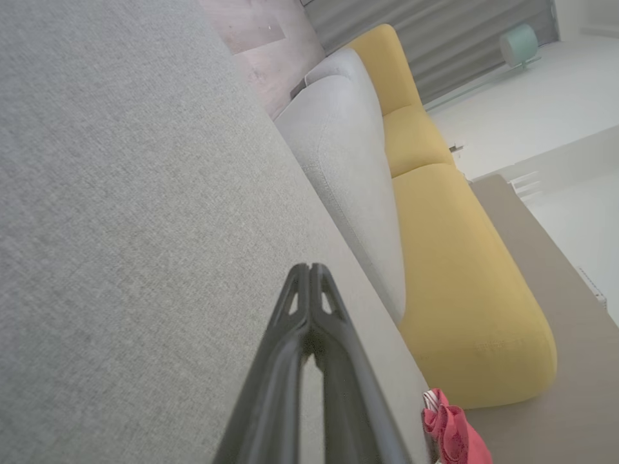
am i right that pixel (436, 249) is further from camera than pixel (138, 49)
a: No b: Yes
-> b
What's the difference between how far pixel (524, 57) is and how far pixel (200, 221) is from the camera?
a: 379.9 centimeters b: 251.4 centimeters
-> b
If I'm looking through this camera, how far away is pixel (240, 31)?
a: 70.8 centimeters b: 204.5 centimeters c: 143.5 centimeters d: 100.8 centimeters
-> c
